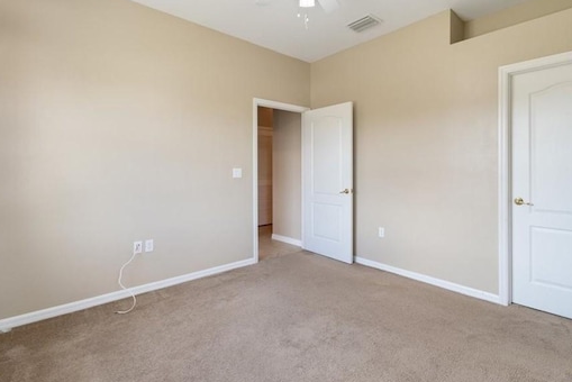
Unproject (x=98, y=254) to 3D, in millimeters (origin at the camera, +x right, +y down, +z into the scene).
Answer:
(-1682, 564, 2842)

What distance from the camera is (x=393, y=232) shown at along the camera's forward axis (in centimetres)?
344

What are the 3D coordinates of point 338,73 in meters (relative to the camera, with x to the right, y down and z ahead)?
(0.75, -1.65, 3.98)

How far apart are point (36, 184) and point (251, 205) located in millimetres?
2046

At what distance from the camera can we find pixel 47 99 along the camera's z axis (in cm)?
254

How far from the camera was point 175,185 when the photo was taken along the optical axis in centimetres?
325

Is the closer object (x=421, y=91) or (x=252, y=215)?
(x=421, y=91)

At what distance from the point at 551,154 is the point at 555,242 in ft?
2.42

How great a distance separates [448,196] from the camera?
291cm

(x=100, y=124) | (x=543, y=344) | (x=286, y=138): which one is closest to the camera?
(x=543, y=344)

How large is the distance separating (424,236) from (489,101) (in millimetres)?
1503

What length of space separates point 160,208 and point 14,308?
1.27 meters

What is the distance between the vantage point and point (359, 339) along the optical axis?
2140mm

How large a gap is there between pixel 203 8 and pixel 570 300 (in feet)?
13.9

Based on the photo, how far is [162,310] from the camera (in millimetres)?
2710

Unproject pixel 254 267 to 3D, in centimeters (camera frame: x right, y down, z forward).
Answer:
(-37, 94, 374)

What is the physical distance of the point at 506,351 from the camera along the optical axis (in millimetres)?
1922

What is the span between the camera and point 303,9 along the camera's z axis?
292cm

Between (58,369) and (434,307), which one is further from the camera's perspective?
(434,307)

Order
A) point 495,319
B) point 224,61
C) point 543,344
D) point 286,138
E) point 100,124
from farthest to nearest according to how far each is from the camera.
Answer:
point 286,138, point 224,61, point 100,124, point 495,319, point 543,344

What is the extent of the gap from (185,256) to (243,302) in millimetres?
944

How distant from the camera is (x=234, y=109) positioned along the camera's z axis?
3.62 metres

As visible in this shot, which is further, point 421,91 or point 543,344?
point 421,91
